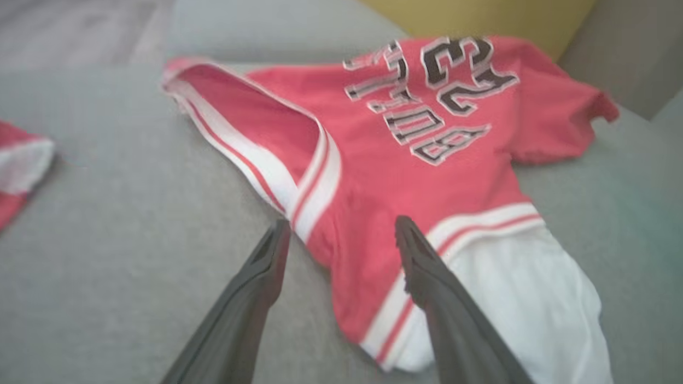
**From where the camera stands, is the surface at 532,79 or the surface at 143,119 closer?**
the surface at 143,119

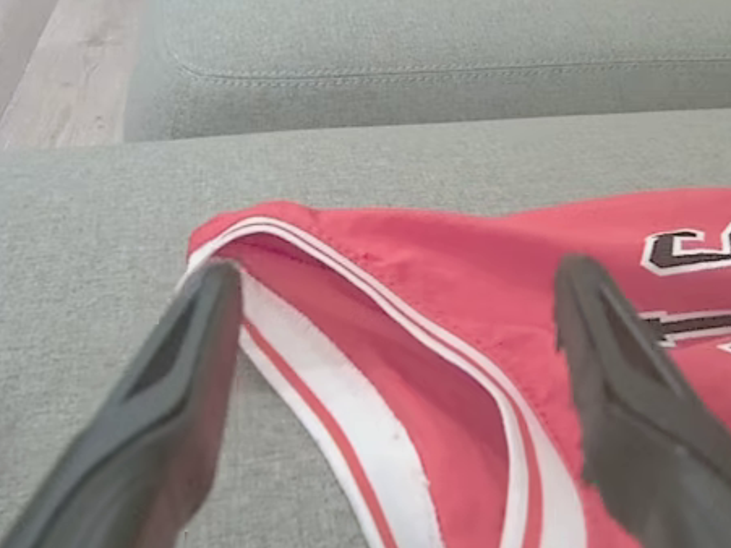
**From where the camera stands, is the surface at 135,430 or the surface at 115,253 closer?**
the surface at 135,430

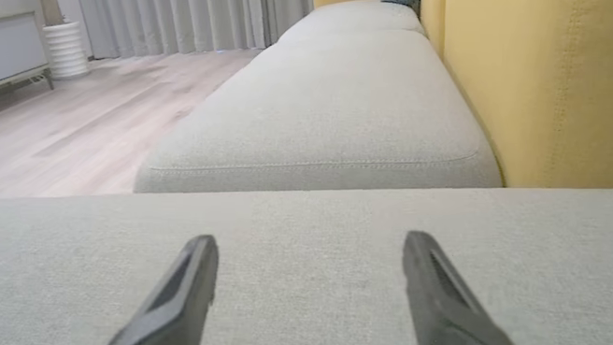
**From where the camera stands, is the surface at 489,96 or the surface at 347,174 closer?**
the surface at 347,174

